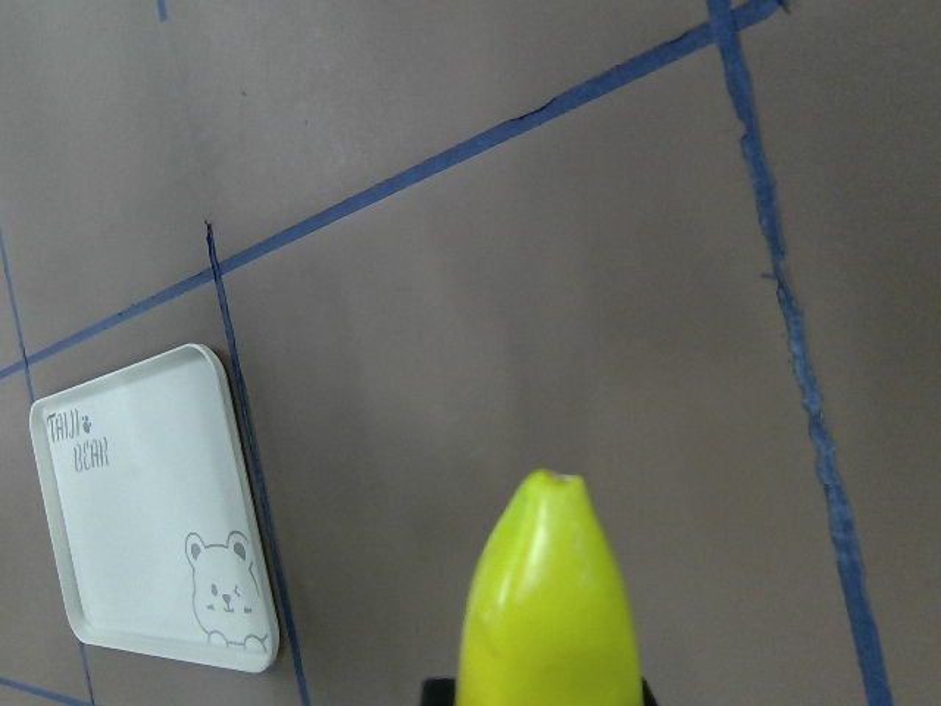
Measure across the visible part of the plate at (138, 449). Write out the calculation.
Real size ≈ 27.1 cm
Opposite edges: (122, 369), (180, 659)
Apparent size = √((180 − 122)² + (659 − 369)²) = 296 px
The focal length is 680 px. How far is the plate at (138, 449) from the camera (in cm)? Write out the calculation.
Distance = focal length × real size / apparent size = 680 × 27.1 / 296 = 62.3 cm
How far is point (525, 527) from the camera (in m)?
0.121
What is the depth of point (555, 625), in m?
0.115
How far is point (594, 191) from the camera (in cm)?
33.9
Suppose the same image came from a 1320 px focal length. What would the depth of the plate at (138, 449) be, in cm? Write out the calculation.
Distance = focal length × real size / apparent size = 1320 × 27.1 / 296 = 120.9 cm
